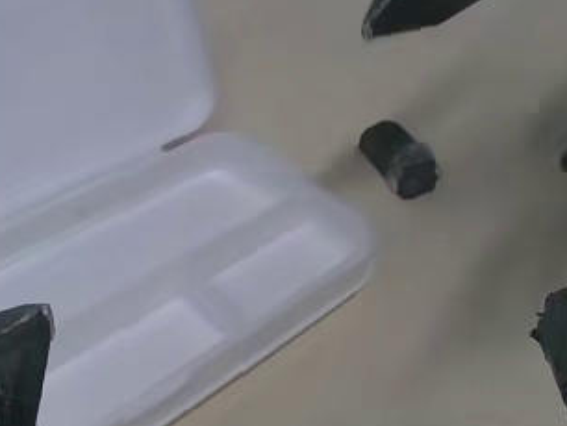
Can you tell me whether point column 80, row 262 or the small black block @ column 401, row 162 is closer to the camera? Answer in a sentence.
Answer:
The nearer to the camera, of point column 80, row 262 and the small black block @ column 401, row 162, is point column 80, row 262.
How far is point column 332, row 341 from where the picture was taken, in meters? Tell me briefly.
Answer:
Point column 332, row 341 sits 0.226 m from the camera.
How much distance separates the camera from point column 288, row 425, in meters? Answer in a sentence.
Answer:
The estimated depth of point column 288, row 425 from the camera is 0.201 m.
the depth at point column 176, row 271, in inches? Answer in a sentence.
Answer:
Point column 176, row 271 lies at roughly 9.8 in from the camera.
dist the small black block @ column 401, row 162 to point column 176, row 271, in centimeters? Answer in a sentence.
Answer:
A straight line from the small black block @ column 401, row 162 to point column 176, row 271 would be 10.2 cm long.
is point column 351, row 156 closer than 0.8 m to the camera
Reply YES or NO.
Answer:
YES
